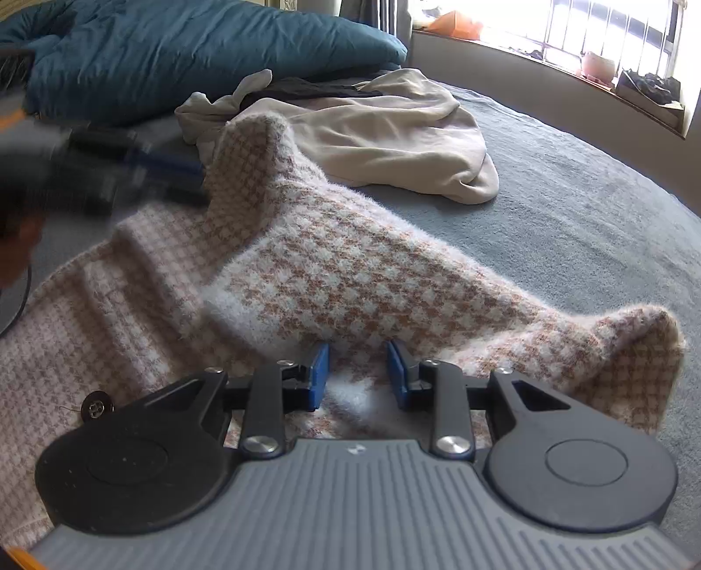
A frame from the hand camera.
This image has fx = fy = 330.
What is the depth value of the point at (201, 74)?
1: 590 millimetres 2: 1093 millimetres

1

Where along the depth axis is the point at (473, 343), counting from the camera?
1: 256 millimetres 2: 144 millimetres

2

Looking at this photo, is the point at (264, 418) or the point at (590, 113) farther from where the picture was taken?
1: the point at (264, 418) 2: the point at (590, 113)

2

